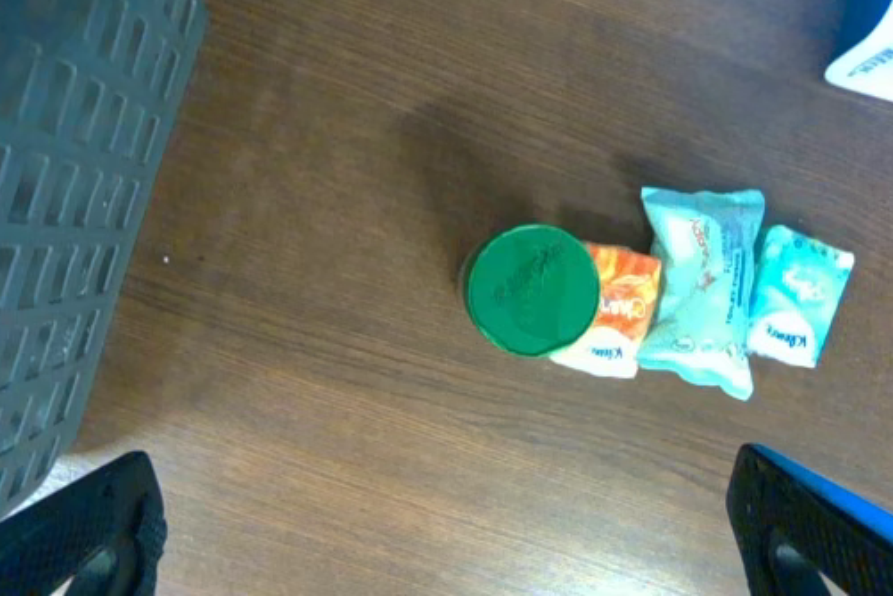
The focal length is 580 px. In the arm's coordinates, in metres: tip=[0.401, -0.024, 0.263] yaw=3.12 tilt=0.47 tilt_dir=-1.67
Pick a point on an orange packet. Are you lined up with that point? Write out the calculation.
Orange packet: pixel (599, 355)
Going straight down, the gripper lands at: (431, 335)
Offset right in the picture ≈ 0.098 m
Offset up in the picture ≈ -0.009 m
Picture right, in the arm's axes = (cos(yaw), sin(yaw)) = (cos(3.12), sin(3.12)) = (-1.000, 0.022)
Picture up, in the arm's axes = (-sin(yaw), cos(yaw)) = (-0.022, -1.000)
Move = offset right × picture right + offset up × picture up = 0.098 × (-1.000, 0.022) + (-0.009) × (-0.022, -1.000) = (-0.098, 0.011) m
New position = tip + move = (0.401, -0.024) + (-0.098, 0.011) = (0.303, -0.013) m
Distance to move = √((-0.098)² + 0.011²) = 0.099 m
Lined up (within 0.02 m)? 0.099 ≥ 0.02, so no
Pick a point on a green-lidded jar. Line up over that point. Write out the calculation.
Green-lidded jar: pixel (528, 281)
Going straight down, the gripper lands at: (431, 335)
Offset right in the picture ≈ 0.047 m
Offset up in the picture ≈ 0.034 m
Picture right, in the arm's axes = (cos(yaw), sin(yaw)) = (cos(3.12), sin(3.12)) = (-1.000, 0.022)
Picture up, in the arm's axes = (-sin(yaw), cos(yaw)) = (-0.022, -1.000)
Move = offset right × picture right + offset up × picture up = 0.047 × (-1.000, 0.022) + 0.034 × (-0.022, -1.000) = (-0.048, -0.033) m
New position = tip + move = (0.401, -0.024) + (-0.048, -0.033) = (0.353, -0.057) m
Distance to move = √((-0.048)² + (-0.033)²) = 0.058 m
Lined up before moving (within 0.02 m)? 0.058 ≥ 0.02, so no
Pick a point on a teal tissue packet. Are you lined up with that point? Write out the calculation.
Teal tissue packet: pixel (806, 266)
Going straight down, the gripper lands at: (431, 335)
Offset right in the picture ≈ 0.223 m
Offset up in the picture ≈ 0.045 m
Picture right, in the arm's axes = (cos(yaw), sin(yaw)) = (cos(3.12), sin(3.12)) = (-1.000, 0.022)
Picture up, in the arm's axes = (-sin(yaw), cos(yaw)) = (-0.022, -1.000)
Move = offset right × picture right + offset up × picture up = 0.223 × (-1.000, 0.022) + 0.045 × (-0.022, -1.000) = (-0.224, -0.040) m
New position = tip + move = (0.401, -0.024) + (-0.224, -0.040) = (0.177, -0.064) m
Distance to move = √((-0.224)² + (-0.040)²) = 0.228 m
Lined up (within 0.02 m)? 0.228 ≥ 0.02, so no
